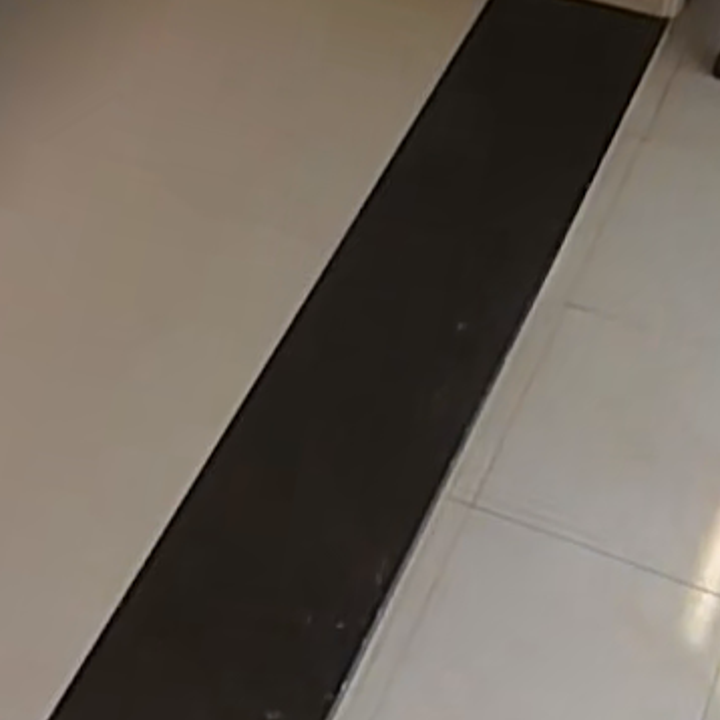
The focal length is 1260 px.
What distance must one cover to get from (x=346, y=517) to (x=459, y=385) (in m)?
0.212

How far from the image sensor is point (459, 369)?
143.9 centimetres

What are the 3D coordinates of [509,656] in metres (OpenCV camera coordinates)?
(0.152, 0.300, 1.267)

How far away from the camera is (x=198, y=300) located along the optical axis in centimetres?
166.8

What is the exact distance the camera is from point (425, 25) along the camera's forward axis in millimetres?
1814

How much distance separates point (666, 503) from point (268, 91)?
2.826ft

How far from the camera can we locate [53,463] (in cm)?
161.3

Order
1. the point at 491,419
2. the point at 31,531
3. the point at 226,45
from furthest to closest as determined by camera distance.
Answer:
the point at 226,45, the point at 31,531, the point at 491,419

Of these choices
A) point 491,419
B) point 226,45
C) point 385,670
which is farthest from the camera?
point 226,45

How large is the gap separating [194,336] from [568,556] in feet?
1.928

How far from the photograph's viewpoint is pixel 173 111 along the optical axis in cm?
182.1

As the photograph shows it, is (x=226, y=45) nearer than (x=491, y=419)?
No

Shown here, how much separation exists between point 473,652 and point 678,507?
0.272m

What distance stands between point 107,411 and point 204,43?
596mm

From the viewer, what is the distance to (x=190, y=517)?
135.1cm

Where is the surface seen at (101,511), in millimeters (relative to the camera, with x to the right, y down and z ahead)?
(-322, 190, 1605)

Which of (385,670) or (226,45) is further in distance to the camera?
(226,45)

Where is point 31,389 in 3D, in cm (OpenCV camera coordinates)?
(-41.4, 3.7, 162.5)

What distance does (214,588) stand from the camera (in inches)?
51.39

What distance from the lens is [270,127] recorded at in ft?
5.907

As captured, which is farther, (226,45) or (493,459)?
(226,45)

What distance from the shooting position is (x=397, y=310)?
4.944 feet

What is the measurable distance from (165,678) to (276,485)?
0.757 feet
